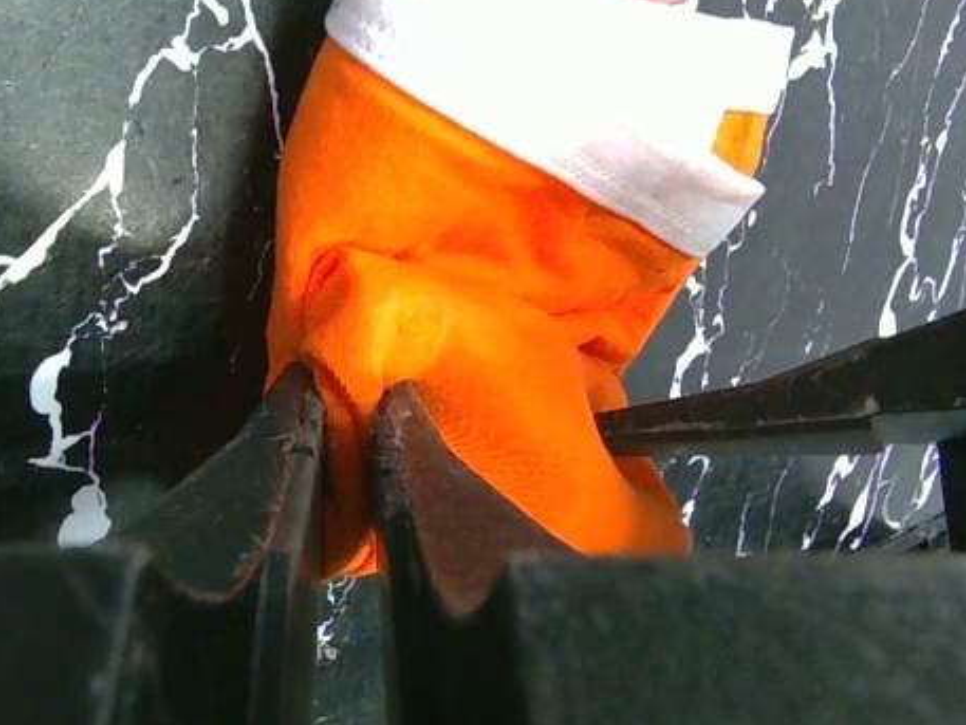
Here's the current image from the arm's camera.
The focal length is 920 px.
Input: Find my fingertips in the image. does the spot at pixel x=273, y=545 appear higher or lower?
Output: lower
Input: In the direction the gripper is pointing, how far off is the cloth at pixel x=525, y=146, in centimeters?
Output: about 2.6 cm
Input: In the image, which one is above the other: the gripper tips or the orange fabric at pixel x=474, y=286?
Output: the orange fabric at pixel x=474, y=286
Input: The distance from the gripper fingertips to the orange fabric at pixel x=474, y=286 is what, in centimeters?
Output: about 2.7 cm
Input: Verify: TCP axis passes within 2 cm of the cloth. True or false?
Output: false
